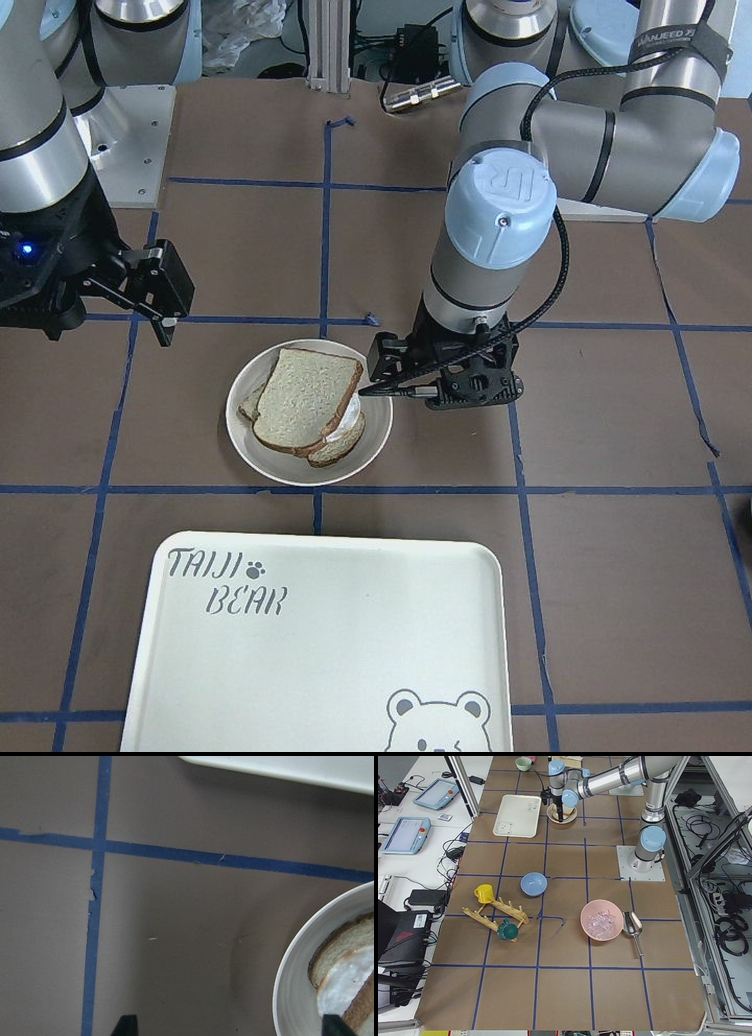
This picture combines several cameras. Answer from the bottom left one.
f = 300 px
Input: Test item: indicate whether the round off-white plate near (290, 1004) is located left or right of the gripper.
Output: right
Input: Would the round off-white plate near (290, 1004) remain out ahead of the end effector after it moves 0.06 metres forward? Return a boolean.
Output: True
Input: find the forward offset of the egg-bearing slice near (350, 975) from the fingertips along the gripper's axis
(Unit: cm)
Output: 8.5
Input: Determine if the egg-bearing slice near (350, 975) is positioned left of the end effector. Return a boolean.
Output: False
